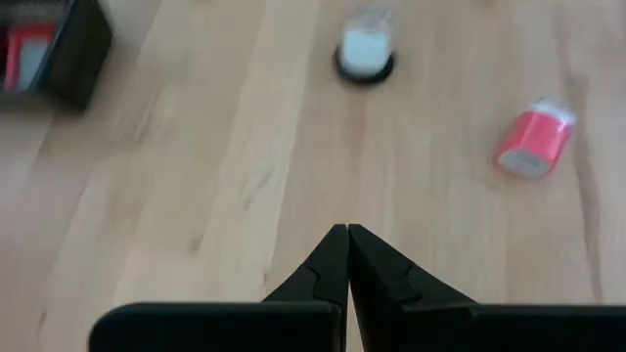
depth of point (x=22, y=295)
In mm, please.
approximately 196 millimetres

Pick the farther one: the hourglass seen at (x=365, y=49) or point (x=301, y=289).
the hourglass seen at (x=365, y=49)

Tell me how far it is between point (x=593, y=160) and the hourglass seen at (x=365, y=49). In mm, please.
approximately 166 millimetres

